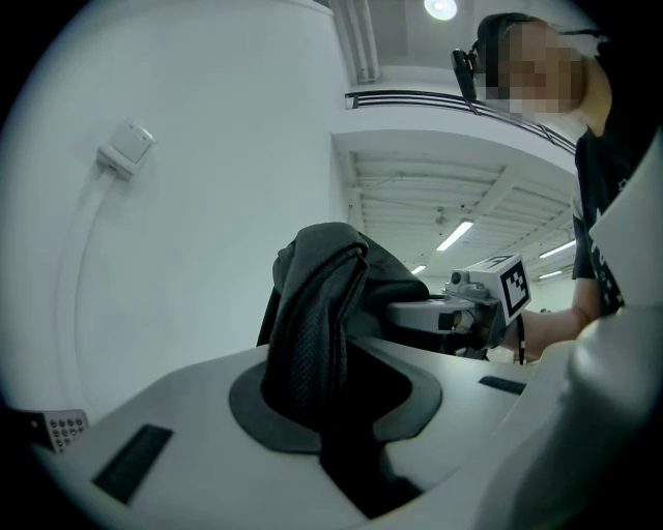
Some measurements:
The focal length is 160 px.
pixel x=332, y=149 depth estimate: 1097 mm.
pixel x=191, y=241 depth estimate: 257 mm.
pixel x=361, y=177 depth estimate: 1764 mm.
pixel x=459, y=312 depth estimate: 142 mm.
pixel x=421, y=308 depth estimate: 147 mm.
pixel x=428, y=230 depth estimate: 2698 mm.
